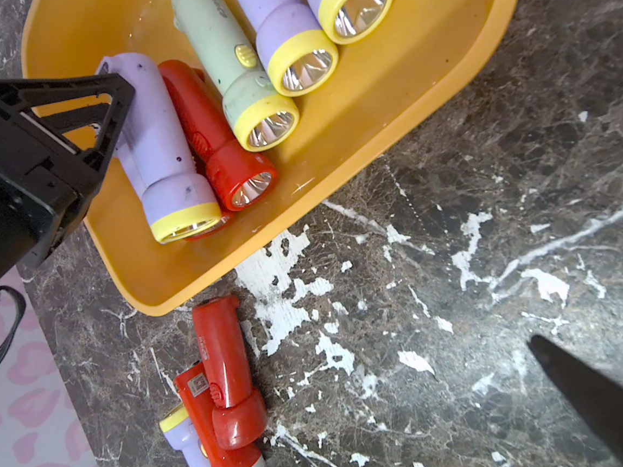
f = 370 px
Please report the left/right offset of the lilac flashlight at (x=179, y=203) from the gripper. 0.113 meters left
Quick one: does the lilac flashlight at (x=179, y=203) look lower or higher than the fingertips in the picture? higher
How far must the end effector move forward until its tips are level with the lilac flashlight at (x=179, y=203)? 0.142 meters
